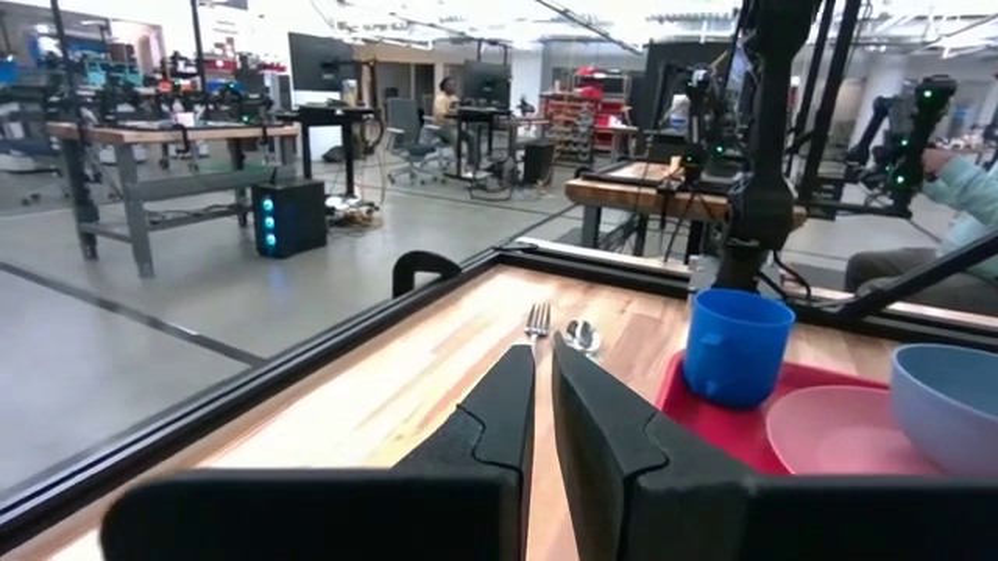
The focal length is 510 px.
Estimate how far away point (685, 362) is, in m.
0.49
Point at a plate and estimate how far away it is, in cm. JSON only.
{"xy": [833, 433], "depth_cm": 43.1}
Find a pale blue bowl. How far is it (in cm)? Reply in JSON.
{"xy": [923, 405], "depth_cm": 34.8}
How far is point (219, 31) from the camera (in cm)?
449.6
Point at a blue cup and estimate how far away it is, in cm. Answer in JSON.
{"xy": [725, 374], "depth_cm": 45.3}
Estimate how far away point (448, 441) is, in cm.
6.5
